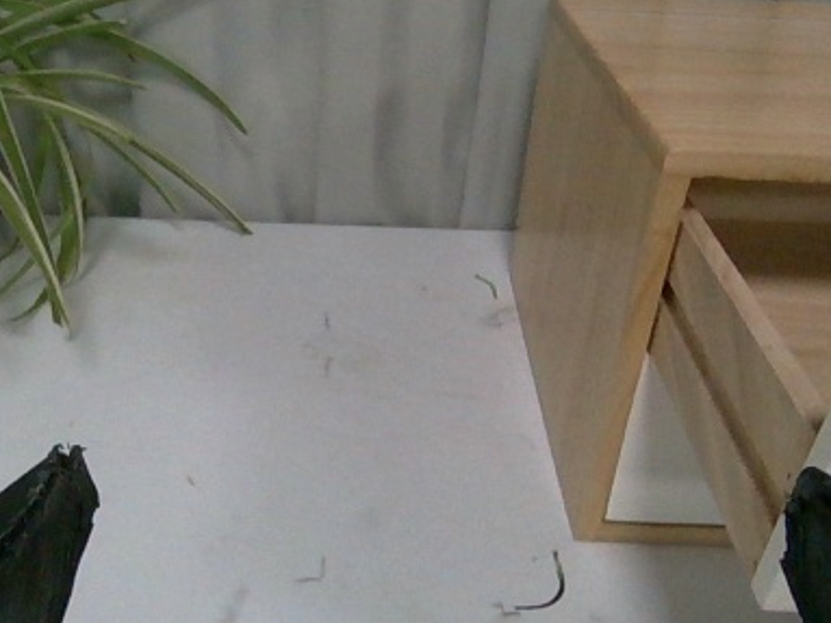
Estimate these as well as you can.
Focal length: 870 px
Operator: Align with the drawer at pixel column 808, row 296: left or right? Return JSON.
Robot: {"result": "right"}
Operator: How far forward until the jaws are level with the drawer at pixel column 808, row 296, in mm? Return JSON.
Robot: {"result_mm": 257}
